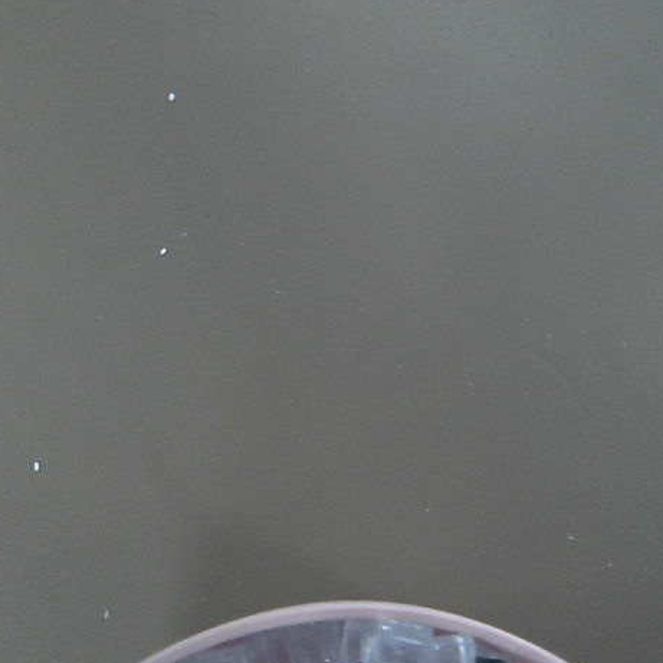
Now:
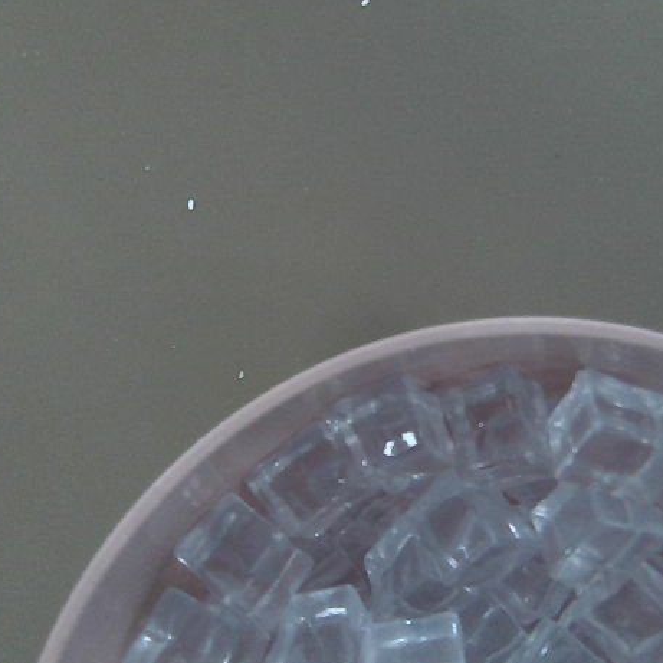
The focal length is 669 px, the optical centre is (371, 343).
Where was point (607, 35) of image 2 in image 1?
[385, 237]
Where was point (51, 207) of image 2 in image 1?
out of view
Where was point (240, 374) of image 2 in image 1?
[108, 611]
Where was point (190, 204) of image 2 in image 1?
[39, 463]
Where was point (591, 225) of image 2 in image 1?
[401, 409]
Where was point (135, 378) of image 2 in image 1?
[13, 634]
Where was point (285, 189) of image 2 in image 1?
[122, 432]
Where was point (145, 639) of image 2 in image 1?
out of view
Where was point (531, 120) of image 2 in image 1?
[331, 326]
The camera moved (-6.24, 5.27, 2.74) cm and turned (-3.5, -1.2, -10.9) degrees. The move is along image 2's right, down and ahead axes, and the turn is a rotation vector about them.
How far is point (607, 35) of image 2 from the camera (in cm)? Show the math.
In image 1: (385, 237)
Lens distortion: small
Corrected for the turn = (385, 237) rotated by (3.5, 1.2, 10.9) degrees = (423, 201)
Disparity in x = 423 − 607 = -184 px
Pixels from centre = 423 − 371 = 52 px
Depth = (focal length × move right − pixels from centre × move ahead) ÷ disparity = (669 × (-6.24) − 52 × 2.74) ÷ (-184) = (-4174.56 − 142.48) ÷ (-184) = -4317.04 ÷ (-184) = 23.5 cm
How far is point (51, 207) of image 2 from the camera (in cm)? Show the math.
In image 1: out of view, so can't triangulate
Estimated depth ≈ 22.5 cm
